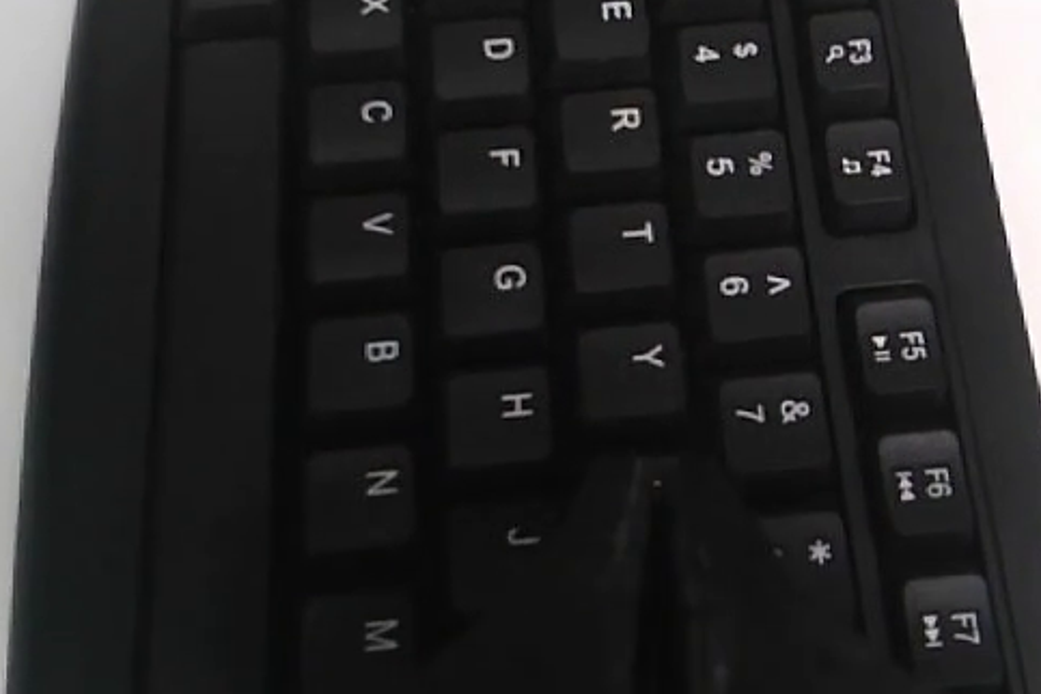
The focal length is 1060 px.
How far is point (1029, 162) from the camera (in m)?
0.180
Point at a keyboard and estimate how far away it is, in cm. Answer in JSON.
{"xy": [507, 149], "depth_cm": 16.1}
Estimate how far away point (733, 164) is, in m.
0.159
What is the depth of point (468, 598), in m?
0.139
